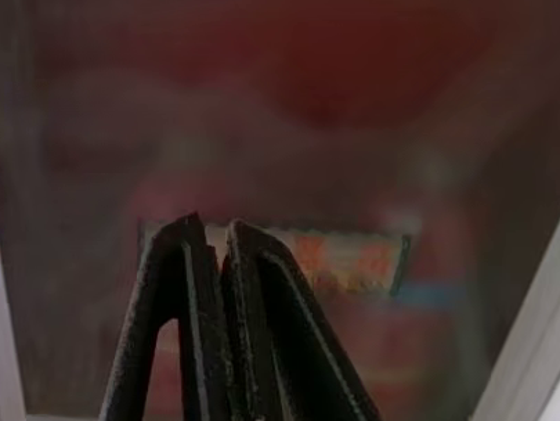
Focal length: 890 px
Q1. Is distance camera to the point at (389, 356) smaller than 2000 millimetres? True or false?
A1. true

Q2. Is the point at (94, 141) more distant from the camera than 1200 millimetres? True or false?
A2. false

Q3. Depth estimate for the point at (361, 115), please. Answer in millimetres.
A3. 822

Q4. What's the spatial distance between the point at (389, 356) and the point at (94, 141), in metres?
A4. 0.426

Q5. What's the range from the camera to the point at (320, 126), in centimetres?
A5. 82.8

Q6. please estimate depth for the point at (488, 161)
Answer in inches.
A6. 33.9

